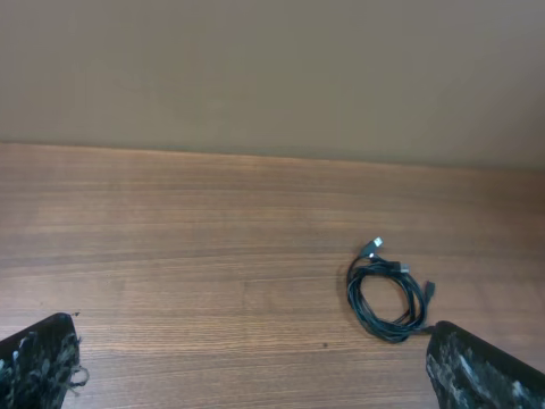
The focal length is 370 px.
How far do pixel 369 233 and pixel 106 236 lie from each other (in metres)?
0.422

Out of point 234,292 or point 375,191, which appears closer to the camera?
point 234,292

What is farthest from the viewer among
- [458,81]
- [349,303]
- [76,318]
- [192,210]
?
[458,81]

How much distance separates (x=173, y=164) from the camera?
0.664 meters

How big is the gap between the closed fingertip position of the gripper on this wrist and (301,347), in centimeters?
41.0

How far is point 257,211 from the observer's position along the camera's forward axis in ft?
2.036

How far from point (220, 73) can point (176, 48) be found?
7.9cm

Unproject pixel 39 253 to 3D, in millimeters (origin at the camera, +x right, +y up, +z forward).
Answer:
(-326, -69, 497)

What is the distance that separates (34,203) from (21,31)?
9.92 inches

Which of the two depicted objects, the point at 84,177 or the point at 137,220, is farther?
the point at 84,177

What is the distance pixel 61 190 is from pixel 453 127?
28.90 inches

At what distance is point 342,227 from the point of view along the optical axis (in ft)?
2.067

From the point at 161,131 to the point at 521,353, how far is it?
2.184 feet

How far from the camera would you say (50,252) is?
50.0 cm

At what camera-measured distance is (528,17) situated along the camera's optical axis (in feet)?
1.962

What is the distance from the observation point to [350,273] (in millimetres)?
565

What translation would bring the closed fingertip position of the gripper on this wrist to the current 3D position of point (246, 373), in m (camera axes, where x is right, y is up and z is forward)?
(-0.026, -0.169, 0.345)

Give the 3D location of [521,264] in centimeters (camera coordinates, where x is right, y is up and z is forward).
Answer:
(42.9, -10.3, 64.6)

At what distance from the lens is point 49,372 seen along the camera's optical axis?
81 mm

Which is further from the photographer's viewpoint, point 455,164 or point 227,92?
point 455,164

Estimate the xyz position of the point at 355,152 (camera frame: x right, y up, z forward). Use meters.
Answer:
(0.170, 0.106, 0.764)

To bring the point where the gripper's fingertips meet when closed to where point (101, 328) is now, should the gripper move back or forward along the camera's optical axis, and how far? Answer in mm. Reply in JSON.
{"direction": "forward", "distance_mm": 348}

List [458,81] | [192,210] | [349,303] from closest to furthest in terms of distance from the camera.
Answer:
1. [349,303]
2. [192,210]
3. [458,81]

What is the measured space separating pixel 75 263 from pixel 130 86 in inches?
11.59

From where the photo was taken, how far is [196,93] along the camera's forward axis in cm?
62.0

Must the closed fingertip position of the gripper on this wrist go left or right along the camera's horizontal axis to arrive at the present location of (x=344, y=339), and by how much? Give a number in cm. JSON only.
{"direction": "right", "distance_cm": 10.0}

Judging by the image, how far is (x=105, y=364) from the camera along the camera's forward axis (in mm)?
417
